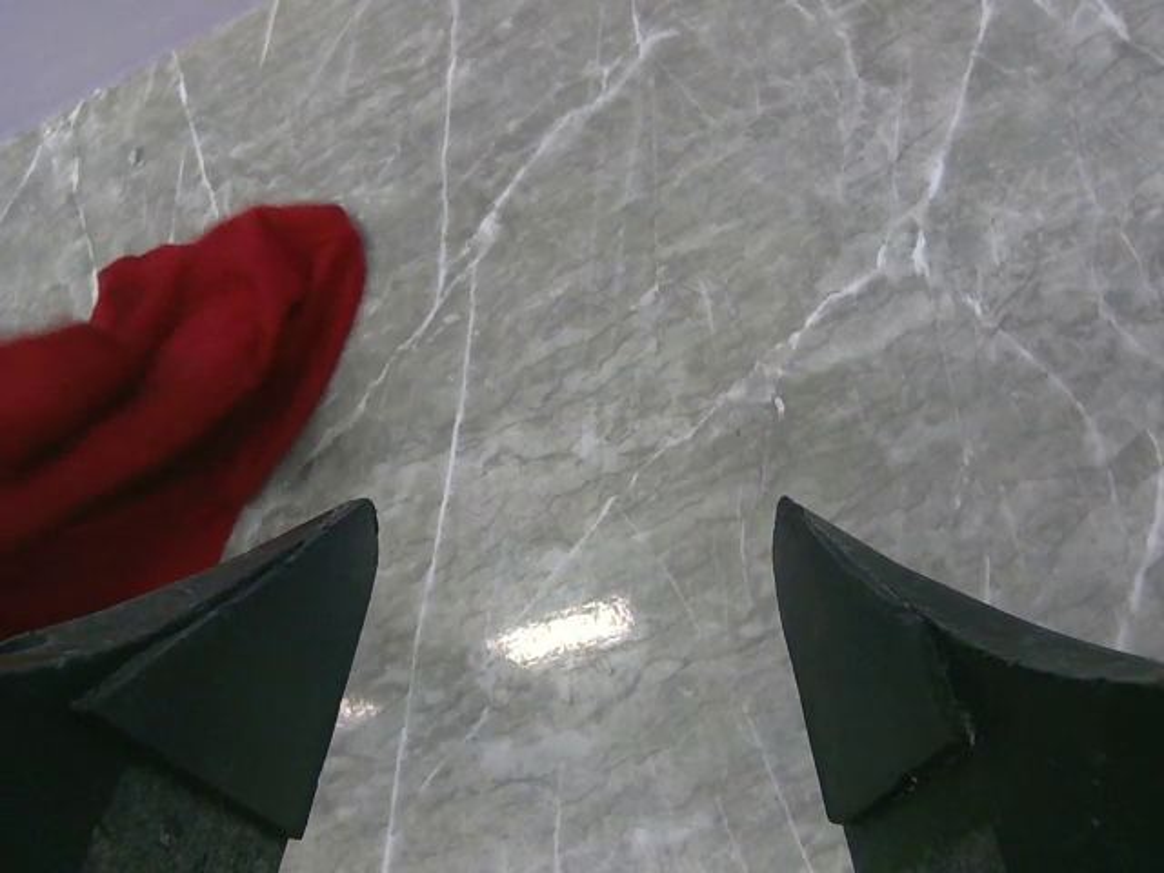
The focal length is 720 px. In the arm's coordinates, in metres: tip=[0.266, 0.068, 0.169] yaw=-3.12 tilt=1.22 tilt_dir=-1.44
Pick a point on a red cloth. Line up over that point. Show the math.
Red cloth: pixel (151, 413)
Where the gripper would land: (709, 598)
Gap right in the picture ≈ -0.265 m
Gap up in the picture ≈ 0.093 m
Picture right, in the arm's axes = (cos(yaw), sin(yaw)) = (cos(-3.12), sin(-3.12)) = (-1.000, -0.022)
Picture up, in the arm's axes = (-sin(yaw), cos(yaw)) = (0.022, -1.000)
Move = gap right × picture right + gap up × picture up = -0.265 × (-1.000, -0.022) + 0.093 × (0.022, -1.000) = (0.267, -0.087) m
Target = tip + move = (0.266, 0.068) + (0.267, -0.087) = (0.533, -0.019) m
Distance to move = √(0.267² + (-0.087)²) = 0.281 m
Lined up before moving (within 0.02 m)? 0.281 ≥ 0.02, so no
